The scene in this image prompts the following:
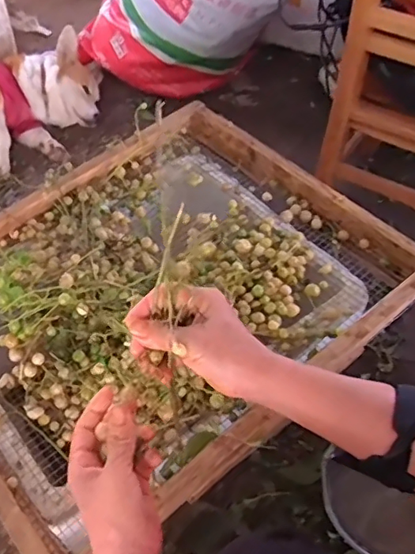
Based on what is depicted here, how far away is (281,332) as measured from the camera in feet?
2.126

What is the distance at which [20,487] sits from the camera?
537mm

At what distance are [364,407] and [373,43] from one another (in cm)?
64.6

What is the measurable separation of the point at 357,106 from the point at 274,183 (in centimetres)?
24.0

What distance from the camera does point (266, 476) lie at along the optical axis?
0.858 m

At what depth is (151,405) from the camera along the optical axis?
58.5cm

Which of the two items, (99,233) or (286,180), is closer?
(99,233)

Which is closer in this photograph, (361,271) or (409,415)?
(409,415)

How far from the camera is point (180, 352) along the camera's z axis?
399 millimetres

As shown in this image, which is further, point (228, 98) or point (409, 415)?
point (228, 98)

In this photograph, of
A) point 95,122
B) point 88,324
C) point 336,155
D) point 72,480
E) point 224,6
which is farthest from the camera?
point 95,122

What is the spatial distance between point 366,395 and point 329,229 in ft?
1.281

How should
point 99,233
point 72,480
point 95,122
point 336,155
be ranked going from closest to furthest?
point 72,480 → point 99,233 → point 336,155 → point 95,122

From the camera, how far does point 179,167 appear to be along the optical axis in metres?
0.848

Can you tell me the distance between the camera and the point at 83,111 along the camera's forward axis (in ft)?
4.410

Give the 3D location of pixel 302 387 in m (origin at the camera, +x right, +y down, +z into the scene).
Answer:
(0.069, 0.082, 0.402)

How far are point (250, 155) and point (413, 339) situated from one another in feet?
1.595

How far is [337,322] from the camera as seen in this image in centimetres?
67.9

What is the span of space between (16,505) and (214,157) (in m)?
0.591

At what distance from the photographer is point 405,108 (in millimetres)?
948

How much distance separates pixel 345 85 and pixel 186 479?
0.699m

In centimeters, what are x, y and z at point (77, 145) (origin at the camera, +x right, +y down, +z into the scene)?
(-31.9, -31.8, 132.6)

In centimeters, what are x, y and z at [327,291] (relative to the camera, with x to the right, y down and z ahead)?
(14.8, 2.1, 69.6)
